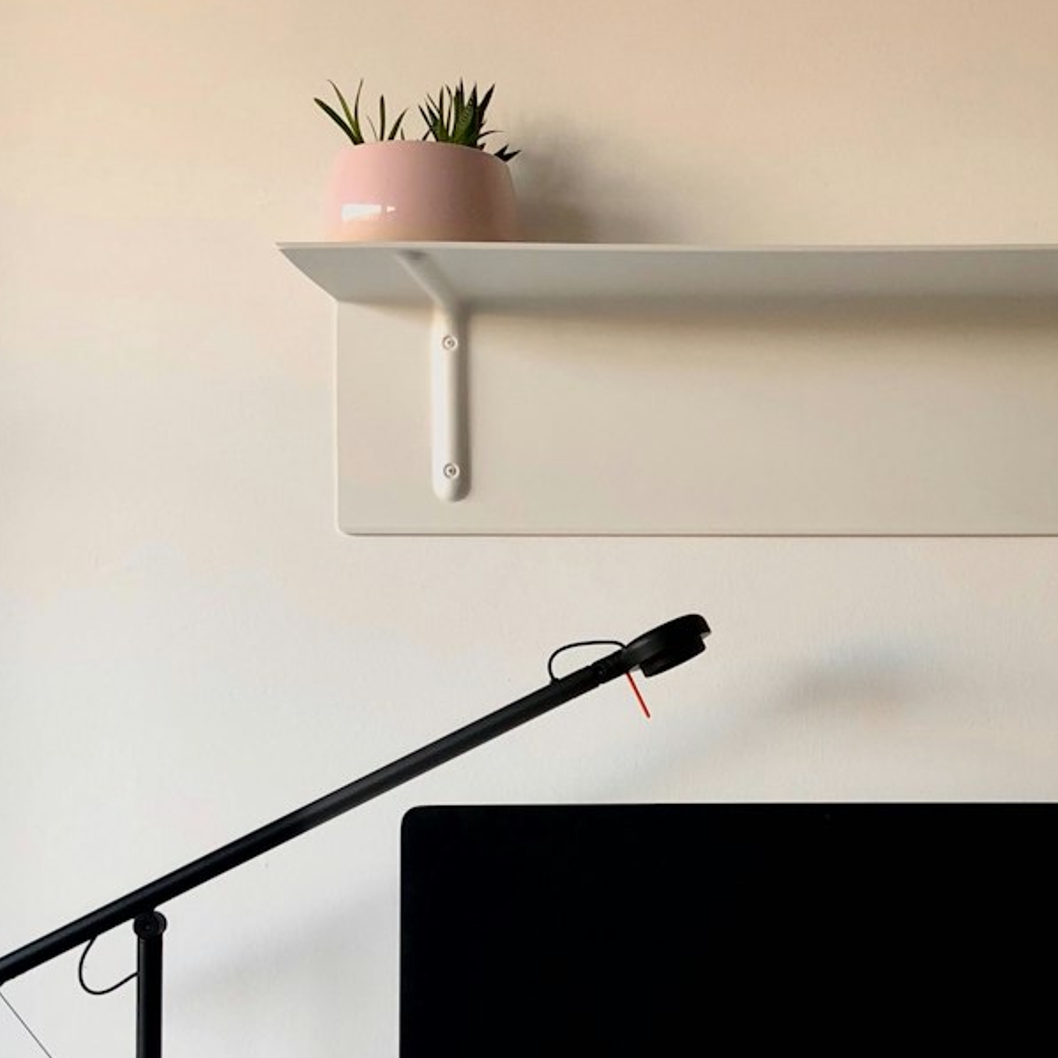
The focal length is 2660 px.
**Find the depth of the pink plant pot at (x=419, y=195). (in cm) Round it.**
roughly 206 centimetres

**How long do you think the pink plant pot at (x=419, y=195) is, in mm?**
roughly 146 millimetres

